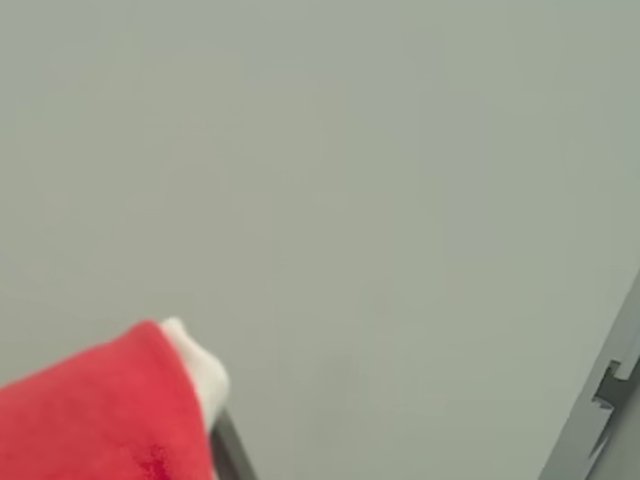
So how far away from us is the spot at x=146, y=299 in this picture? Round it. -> The depth is 58 centimetres.
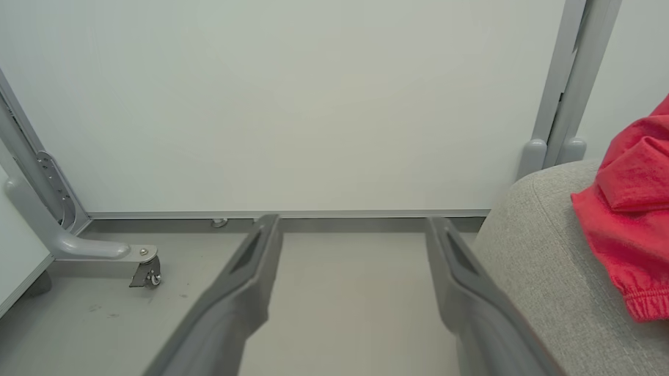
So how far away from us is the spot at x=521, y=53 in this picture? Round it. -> The depth is 56 centimetres.
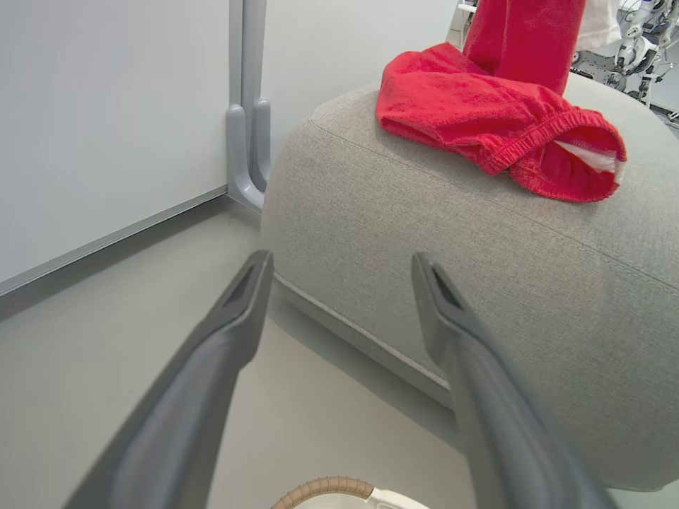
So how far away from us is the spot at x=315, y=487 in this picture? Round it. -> The depth is 27 centimetres.
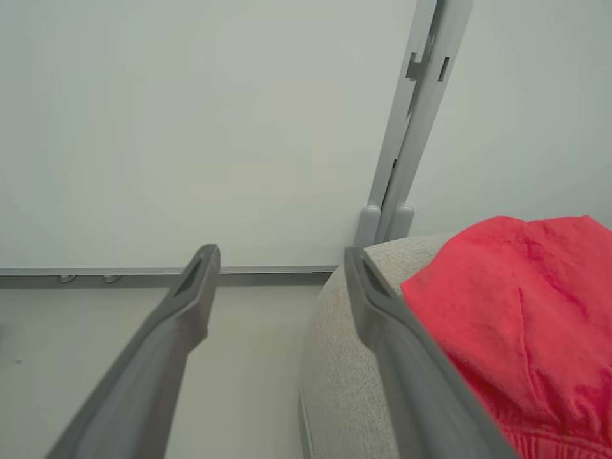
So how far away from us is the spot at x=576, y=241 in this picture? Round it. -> The depth is 25 centimetres.
